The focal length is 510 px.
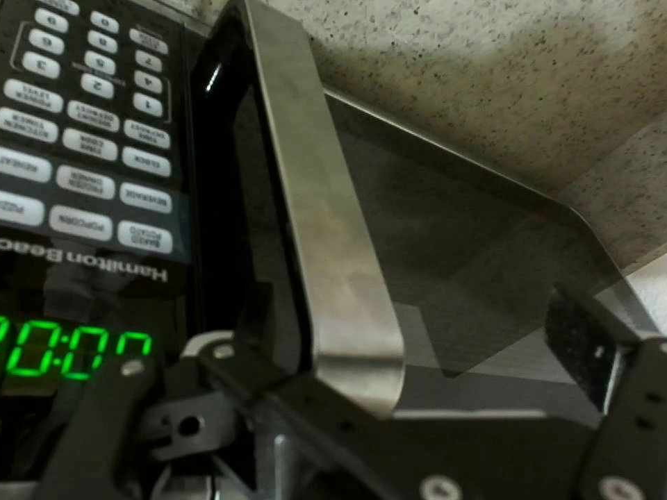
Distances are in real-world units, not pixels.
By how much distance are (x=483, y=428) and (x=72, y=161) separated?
13.5 cm

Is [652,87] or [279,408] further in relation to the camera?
[652,87]

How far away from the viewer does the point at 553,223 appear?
437 mm

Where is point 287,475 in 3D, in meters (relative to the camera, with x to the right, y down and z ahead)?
(-0.009, 0.045, 0.101)

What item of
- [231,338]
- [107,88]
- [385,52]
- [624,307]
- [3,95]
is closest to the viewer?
[231,338]

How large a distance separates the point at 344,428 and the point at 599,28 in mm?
371

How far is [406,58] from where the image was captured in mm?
339

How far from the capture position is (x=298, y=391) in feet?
0.30

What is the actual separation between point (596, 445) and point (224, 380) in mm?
67

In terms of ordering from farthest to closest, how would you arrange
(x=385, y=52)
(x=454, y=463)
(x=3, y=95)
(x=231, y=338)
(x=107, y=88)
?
(x=385, y=52), (x=107, y=88), (x=3, y=95), (x=231, y=338), (x=454, y=463)

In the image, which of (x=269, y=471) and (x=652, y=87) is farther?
(x=652, y=87)

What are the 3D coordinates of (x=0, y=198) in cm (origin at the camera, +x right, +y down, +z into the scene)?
(-8.8, -1.4, 13.1)

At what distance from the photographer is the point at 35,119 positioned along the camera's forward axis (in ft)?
0.50

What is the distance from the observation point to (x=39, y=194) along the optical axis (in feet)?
0.46

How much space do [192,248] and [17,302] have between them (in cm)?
5.2

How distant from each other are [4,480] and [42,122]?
103 millimetres

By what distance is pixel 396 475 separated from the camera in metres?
0.07

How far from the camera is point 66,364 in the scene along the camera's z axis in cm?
11.8

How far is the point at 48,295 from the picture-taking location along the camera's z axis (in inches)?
4.90

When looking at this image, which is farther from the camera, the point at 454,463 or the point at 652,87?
the point at 652,87

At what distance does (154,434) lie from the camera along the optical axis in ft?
0.35

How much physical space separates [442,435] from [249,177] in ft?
0.39

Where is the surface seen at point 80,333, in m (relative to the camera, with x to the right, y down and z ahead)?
(-0.063, 0.021, 0.124)
